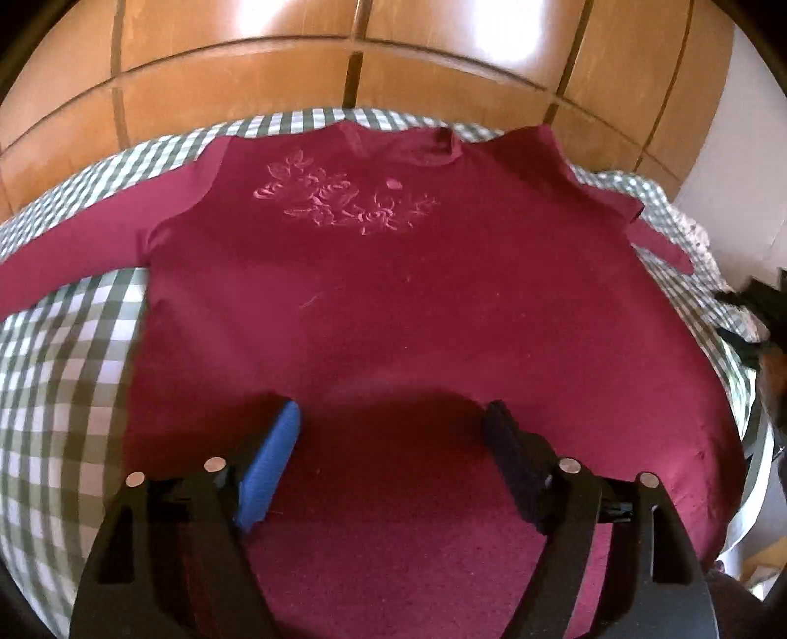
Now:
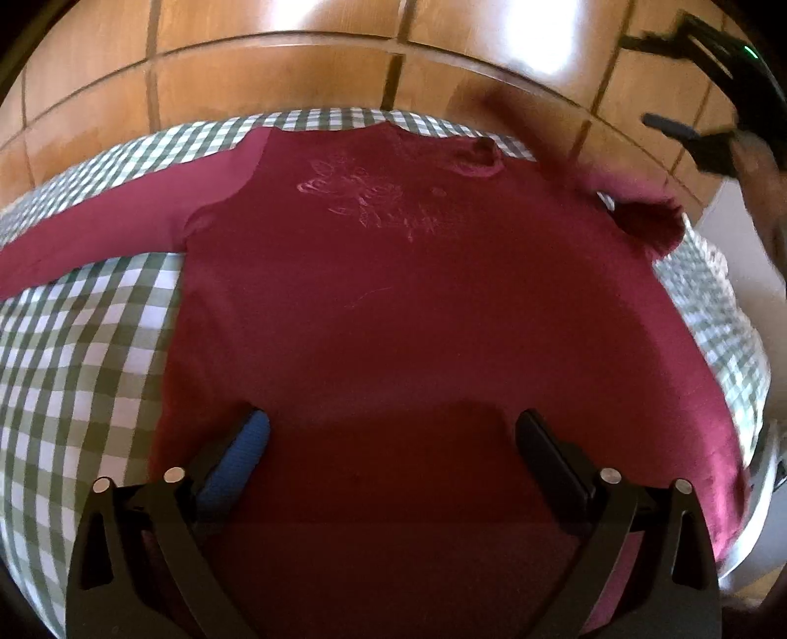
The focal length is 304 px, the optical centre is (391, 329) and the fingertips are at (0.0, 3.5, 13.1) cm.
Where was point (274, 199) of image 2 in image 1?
[232, 207]
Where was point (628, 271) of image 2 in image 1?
[601, 249]
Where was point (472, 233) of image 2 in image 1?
[430, 222]
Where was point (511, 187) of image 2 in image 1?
[471, 173]
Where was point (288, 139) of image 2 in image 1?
[247, 147]
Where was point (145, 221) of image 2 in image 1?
[112, 239]
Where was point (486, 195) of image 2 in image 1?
[444, 183]
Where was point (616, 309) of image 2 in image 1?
[590, 288]
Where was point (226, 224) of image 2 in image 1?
[186, 235]
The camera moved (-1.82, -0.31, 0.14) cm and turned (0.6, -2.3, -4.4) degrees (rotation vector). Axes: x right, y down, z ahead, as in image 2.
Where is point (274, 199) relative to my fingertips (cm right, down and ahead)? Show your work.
In image 1: (232, 207)
Lens distortion: too large to triangulate
Depth by eye ~ 18.2 cm
Right of the camera ~ -8.0 cm
Down from the camera ~ -8.9 cm
From the fingertips = (right, down, depth) - fingertips = (-8.0, -8.9, 18.2) - (0.0, 3.5, 13.1) = (-8.0, -12.4, 5.1) cm
Between the fingers? no
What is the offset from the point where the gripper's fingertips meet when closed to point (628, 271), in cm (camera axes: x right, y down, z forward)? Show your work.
In image 1: (601, 249)
Lens distortion: too large to triangulate
Depth by eye ~ 21.7 cm
Right of the camera ~ 22.2 cm
Down from the camera ~ -5.5 cm
From the fingertips = (right, down, depth) - fingertips = (22.2, -5.5, 21.7) - (0.0, 3.5, 13.1) = (22.2, -9.0, 8.6) cm
Between the fingers? no
